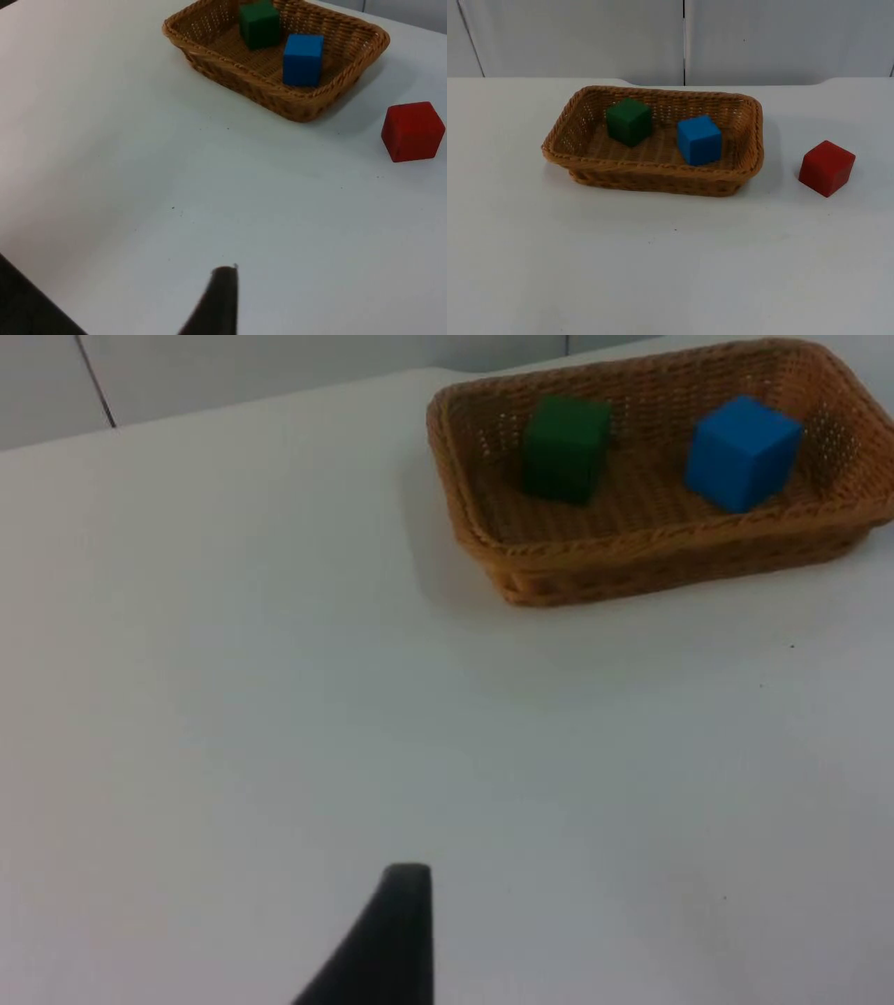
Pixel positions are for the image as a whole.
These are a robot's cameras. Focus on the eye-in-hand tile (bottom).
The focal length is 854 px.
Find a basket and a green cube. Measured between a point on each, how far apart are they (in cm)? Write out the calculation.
Basket: pixel (483, 544), depth: about 49.6 cm
Green cube: pixel (565, 445), depth: about 56.4 cm
Difference across the image: about 9.4 cm
Depth difference = 56.4 - 49.6 = 6.8 cm
Straight-line distance = sqrt(difference across the image^2 + depth difference^2) = sqrt(9.4^2 + 6.8^2) = 11.6 cm
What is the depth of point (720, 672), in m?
0.512
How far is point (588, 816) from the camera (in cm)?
45.3
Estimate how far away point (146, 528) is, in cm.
62.7
